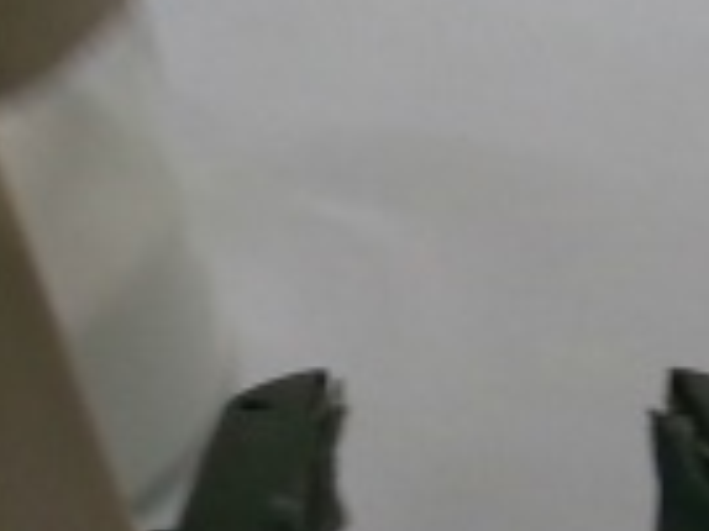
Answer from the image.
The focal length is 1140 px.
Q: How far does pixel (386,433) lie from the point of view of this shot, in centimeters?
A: Its depth is about 19.8 centimetres.
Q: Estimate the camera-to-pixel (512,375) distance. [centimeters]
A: Approximately 20.6 centimetres.
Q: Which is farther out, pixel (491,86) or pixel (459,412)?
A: Farther: pixel (491,86)
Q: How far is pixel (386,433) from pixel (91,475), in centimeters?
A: approx 7.5 centimetres
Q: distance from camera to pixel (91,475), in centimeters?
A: 13.2 centimetres or so.
